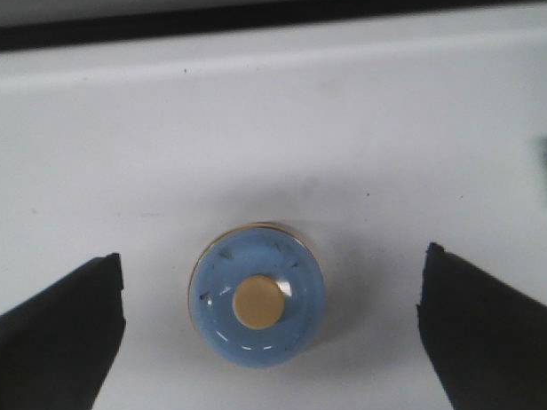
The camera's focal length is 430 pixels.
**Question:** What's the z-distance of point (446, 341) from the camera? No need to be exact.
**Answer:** ~9 cm

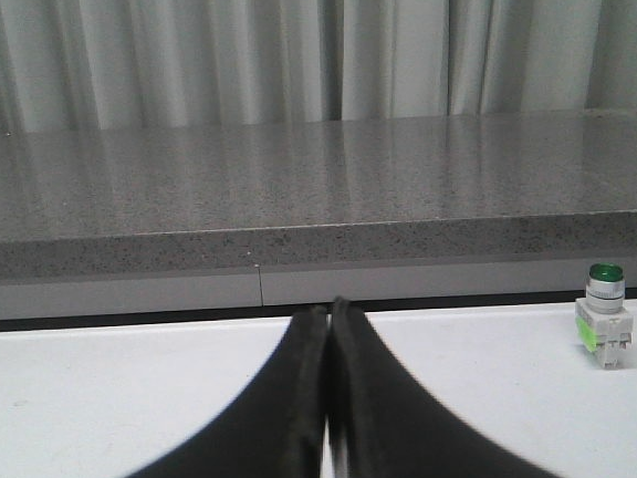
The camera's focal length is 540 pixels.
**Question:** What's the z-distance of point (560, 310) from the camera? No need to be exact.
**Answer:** ~53 cm

